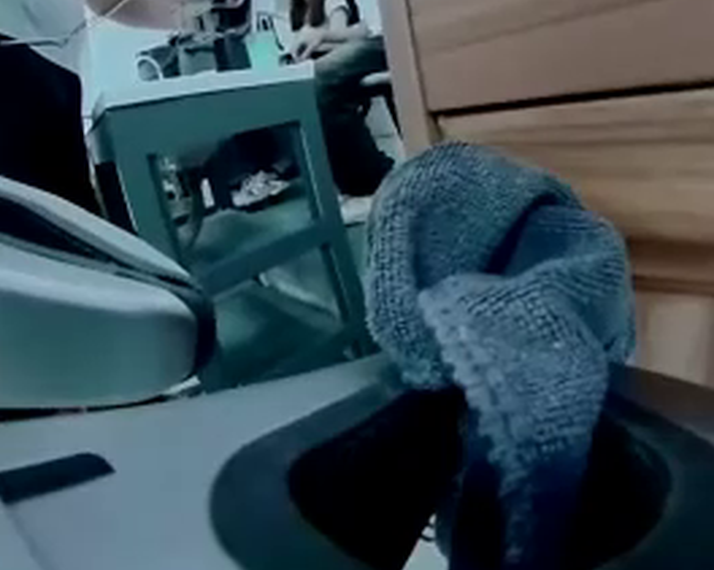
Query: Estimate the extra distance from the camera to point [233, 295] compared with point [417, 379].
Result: 134.2 cm
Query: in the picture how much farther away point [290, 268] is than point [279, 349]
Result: 24.9 cm
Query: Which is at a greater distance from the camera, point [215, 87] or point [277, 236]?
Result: point [277, 236]
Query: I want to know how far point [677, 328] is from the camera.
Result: 8.9 cm
